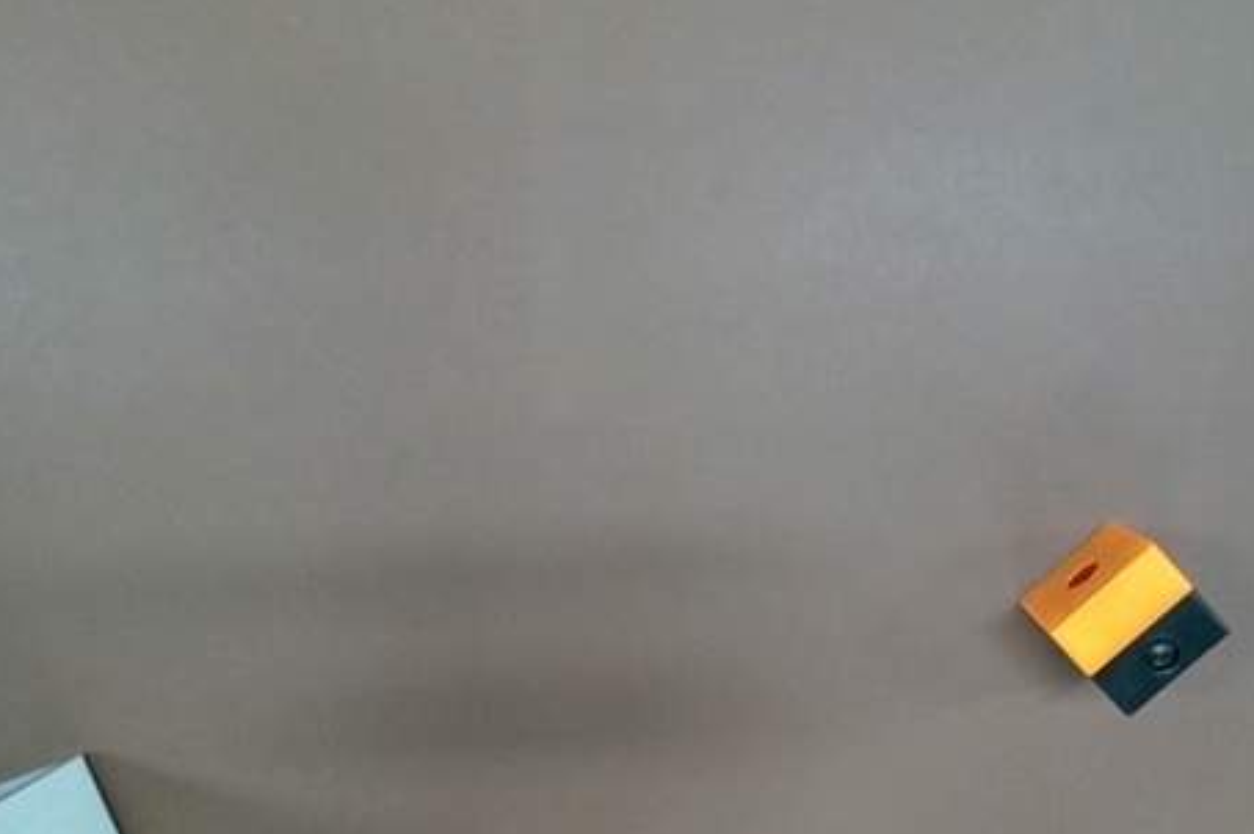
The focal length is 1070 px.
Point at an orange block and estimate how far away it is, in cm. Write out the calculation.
Pixel: (1114, 586)
Endpoints: (1055, 640), (1158, 548)
Span in the image = sqrt((1158 - 1055)^2 + (640 - 548)^2) = 138 px
True span ≈ 7.2 cm
Depth = focal length * true span / span in the image = 1070 * 7.2 / 138 = 55.8 cm
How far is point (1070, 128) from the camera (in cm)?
58.8
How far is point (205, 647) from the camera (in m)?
0.654
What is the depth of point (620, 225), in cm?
60.5
